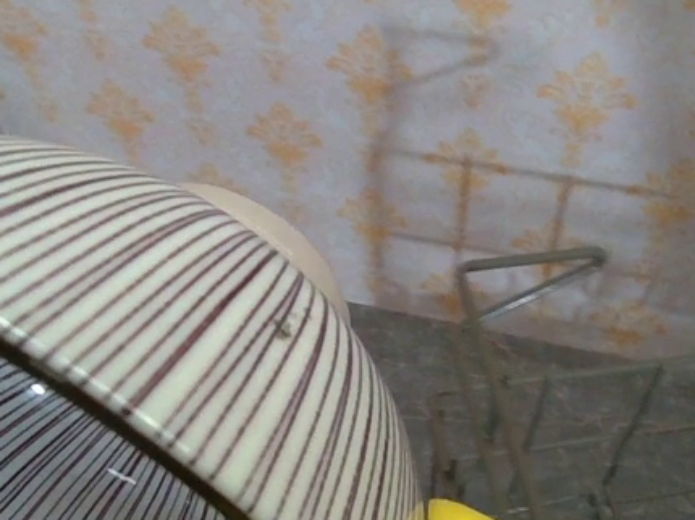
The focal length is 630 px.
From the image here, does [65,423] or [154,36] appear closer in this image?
[65,423]

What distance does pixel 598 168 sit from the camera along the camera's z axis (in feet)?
1.38

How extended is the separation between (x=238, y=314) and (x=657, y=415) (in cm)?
49.0

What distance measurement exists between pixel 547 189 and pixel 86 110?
377mm

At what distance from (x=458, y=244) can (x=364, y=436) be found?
0.45m

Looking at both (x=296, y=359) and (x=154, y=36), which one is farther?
(x=154, y=36)

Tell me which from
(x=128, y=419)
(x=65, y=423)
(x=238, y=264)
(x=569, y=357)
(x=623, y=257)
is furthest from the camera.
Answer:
(x=569, y=357)

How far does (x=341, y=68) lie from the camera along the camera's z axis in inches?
17.46

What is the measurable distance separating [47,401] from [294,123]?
377mm

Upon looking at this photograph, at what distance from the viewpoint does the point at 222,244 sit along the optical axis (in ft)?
0.23

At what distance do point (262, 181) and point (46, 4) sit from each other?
0.650 feet

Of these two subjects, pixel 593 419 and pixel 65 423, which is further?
pixel 593 419

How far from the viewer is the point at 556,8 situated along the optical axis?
36.9cm

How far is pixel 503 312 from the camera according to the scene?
522 millimetres

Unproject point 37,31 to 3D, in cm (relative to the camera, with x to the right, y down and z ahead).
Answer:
(-23.4, -17.3, 51.3)

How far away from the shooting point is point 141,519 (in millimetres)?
131

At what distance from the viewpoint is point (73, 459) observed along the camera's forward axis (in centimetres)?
13.2

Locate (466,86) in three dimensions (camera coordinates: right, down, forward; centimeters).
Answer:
(7.9, -11.4, 41.9)

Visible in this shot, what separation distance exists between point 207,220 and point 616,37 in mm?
365

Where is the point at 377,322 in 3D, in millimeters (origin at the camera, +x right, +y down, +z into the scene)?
(27, 56, 559)

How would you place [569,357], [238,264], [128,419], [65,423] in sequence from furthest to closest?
[569,357] > [65,423] > [238,264] > [128,419]

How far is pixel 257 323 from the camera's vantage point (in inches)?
2.51

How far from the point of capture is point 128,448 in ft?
0.45
